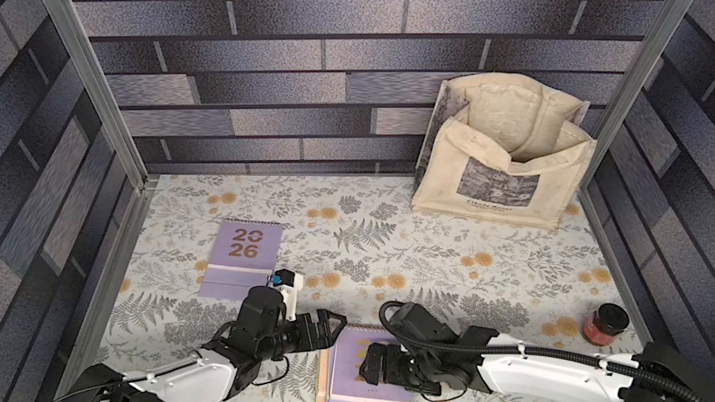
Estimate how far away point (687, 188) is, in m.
0.889
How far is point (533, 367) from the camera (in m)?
0.548
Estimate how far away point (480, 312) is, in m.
0.985
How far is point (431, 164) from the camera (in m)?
1.052
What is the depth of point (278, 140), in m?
1.192
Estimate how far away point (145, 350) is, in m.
0.929
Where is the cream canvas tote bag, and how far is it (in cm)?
(513, 149), 113.5 cm
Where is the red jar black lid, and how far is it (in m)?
(607, 321), 0.876 m
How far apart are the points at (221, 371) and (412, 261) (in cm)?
56.7
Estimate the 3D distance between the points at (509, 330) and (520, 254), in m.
0.206
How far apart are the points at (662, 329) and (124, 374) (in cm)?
101.5
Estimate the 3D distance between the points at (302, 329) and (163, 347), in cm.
33.1
